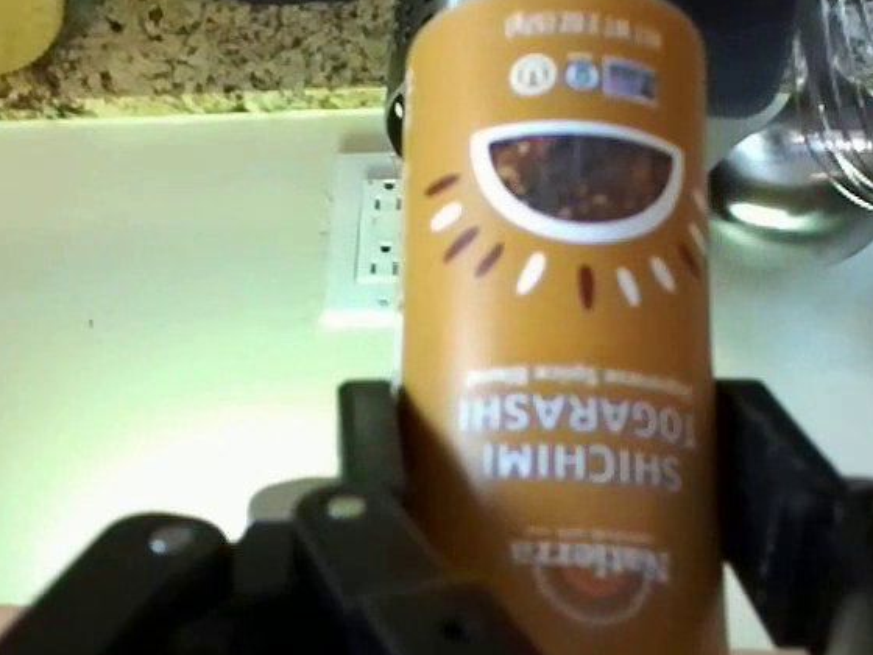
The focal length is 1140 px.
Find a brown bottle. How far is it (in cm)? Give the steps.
Position in the image: (568, 215)
Edge pixels: (402, 346), (707, 333)
Span in pixels = sqrt((707 - 402)^2 + (346 - 333)^2) = 305 px
Real span ≈ 4.2 cm
Distance from the camera = focal length * real span / span in pixels = 1140 * 4.2 / 305 = 15.7 cm
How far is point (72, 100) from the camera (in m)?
0.73
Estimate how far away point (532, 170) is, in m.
0.16
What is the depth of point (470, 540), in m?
0.14
